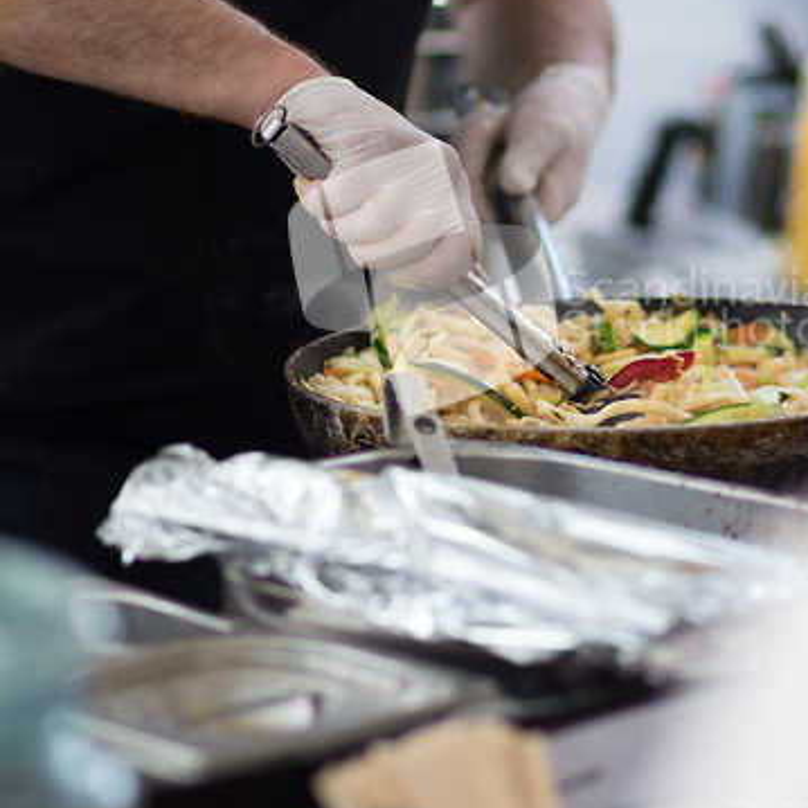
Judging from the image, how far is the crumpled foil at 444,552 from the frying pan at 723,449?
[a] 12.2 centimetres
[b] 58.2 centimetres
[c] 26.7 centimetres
c

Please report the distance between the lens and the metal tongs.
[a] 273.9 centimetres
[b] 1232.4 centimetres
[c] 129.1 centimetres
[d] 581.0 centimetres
c

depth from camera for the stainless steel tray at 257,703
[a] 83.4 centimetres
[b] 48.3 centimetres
a

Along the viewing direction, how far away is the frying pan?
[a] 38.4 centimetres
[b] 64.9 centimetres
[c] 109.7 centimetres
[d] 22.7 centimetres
c

